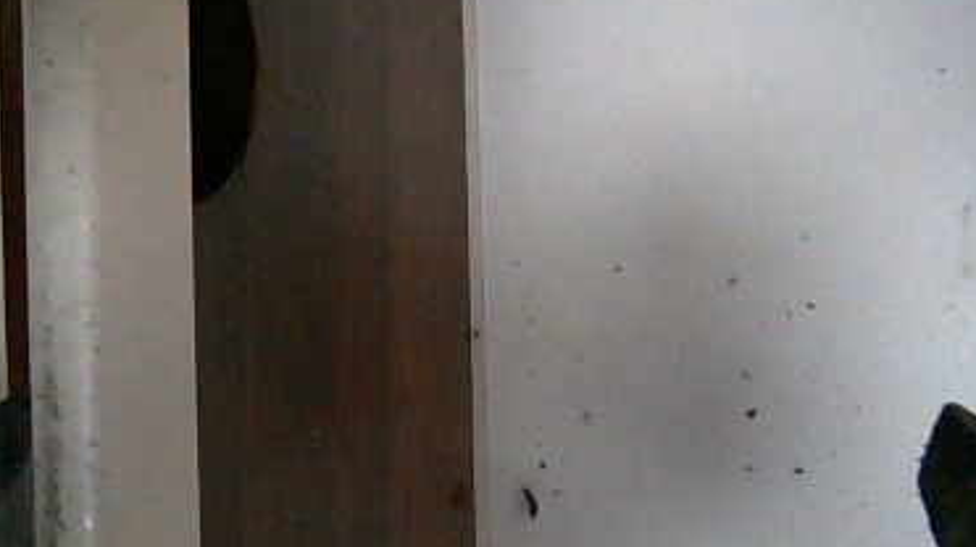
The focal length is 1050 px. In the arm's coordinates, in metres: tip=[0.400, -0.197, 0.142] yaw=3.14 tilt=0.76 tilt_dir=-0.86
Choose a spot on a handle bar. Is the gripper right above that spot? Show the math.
Handle bar: at (98, 132)
Where the gripper would land: (746, 377)
Gap right in the image ≈ -0.012 m
Gap up in the image ≈ 0.029 m
Image right, in the arm's axes = (cos(yaw), sin(yaw)) = (cos(3.14), sin(3.14)) = (-1.000, 0.002)
Image up, in the arm's axes = (-sin(yaw), cos(yaw)) = (-0.002, -1.000)
Move = gap right × image right + gap up × image up = -0.012 × (-1.000, 0.002) + 0.029 × (-0.002, -1.000) = (0.012, -0.029) m
New position = tip + move = (0.400, -0.197) + (0.012, -0.029) = (0.412, -0.226) m
Length of the move = √(0.012² + (-0.029)²) = 0.031 m
Lined up (within 0.02 m)? 0.031 ≥ 0.02, so no
